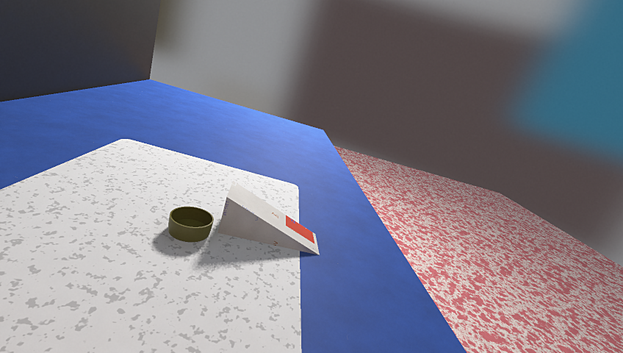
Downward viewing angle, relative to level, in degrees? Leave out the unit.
18
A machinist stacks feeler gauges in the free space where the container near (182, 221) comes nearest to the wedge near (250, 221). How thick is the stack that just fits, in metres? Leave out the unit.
0.01
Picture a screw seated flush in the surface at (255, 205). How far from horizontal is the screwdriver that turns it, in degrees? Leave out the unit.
69
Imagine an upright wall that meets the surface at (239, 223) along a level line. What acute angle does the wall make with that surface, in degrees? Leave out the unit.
0
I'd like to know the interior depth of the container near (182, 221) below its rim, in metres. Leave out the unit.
0.02
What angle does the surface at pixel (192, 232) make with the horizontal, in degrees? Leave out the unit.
89
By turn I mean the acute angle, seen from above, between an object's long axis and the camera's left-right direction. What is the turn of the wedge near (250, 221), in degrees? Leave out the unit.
5
